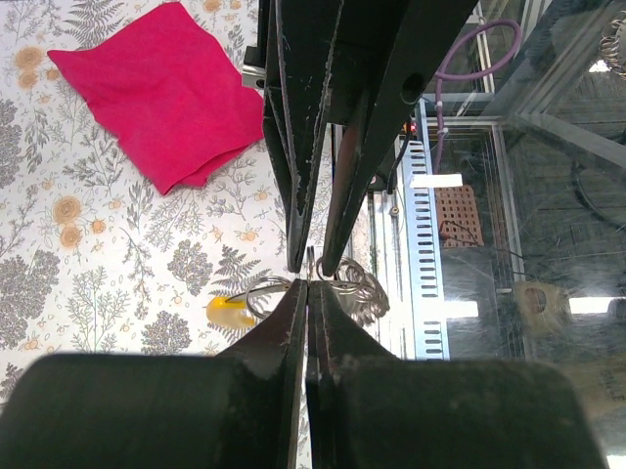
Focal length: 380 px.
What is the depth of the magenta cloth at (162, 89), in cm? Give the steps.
True span ≈ 20.3 cm
Edge pixels: (110, 130), (219, 45)
Span in pixels = sqrt((219 - 110)^2 + (130 - 45)^2) = 138 px
Depth = focal length * true span / span in pixels = 380 * 20.3 / 138 = 55.9 cm
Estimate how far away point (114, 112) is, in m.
0.53
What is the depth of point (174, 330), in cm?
46.8
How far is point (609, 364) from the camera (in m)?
0.44
